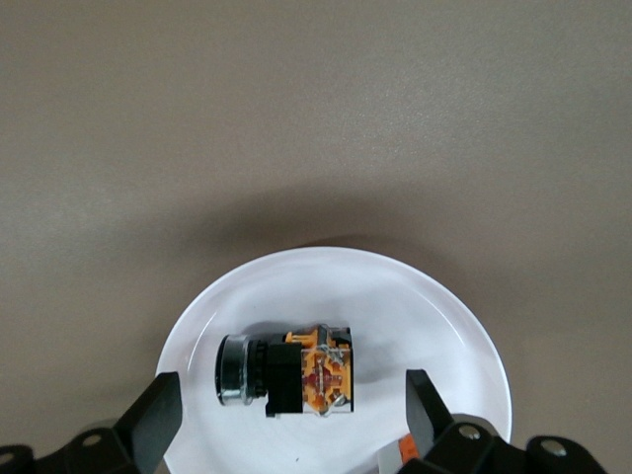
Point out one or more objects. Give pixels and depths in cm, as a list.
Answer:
- switch (286,378): 18.6 cm

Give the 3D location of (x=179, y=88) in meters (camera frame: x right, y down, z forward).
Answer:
(-0.070, -0.076, 0.192)

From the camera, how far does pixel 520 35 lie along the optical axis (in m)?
0.179

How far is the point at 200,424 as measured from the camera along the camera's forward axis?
218mm

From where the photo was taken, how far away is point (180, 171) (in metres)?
0.200

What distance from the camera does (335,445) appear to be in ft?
0.710

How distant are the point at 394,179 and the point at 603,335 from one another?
0.139 meters

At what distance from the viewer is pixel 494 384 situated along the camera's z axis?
0.198m

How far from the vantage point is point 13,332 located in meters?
0.221

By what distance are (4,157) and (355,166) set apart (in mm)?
188

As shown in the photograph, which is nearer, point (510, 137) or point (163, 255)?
point (510, 137)

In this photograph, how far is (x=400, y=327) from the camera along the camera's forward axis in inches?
7.89

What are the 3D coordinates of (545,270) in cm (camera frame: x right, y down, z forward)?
(11.8, 1.6, 19.7)

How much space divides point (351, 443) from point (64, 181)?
21.5 cm

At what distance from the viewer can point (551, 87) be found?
0.597 feet

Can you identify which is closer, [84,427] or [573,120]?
[573,120]

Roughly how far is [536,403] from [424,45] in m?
0.199

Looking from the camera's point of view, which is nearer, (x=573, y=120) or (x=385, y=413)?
(x=573, y=120)
